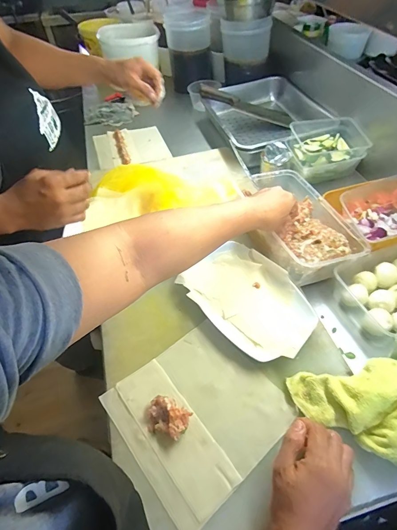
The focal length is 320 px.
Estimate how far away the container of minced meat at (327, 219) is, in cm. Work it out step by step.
Edge pixels: (245, 186), (332, 277)
Physical span ≈ 25.0 cm
Span in the image = √((332 - 245)² + (277 - 186)²) = 126 px
Depth = focal length × physical span / span in the image = 320 × 25.0 / 126 = 63.5 cm
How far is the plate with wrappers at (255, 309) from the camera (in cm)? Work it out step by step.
Edge pixels: (207, 256), (297, 355)
Physical span ≈ 23.1 cm
Span in the image = √((297 - 207)² + (355 - 256)²) = 134 px
Depth = focal length × physical span / span in the image = 320 × 23.1 / 134 = 55.2 cm
